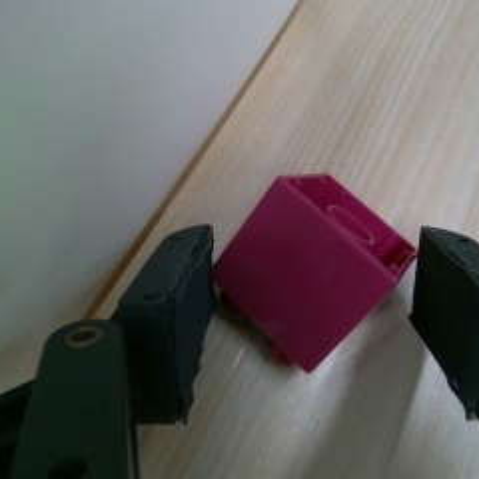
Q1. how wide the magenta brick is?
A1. ~28 millimetres.

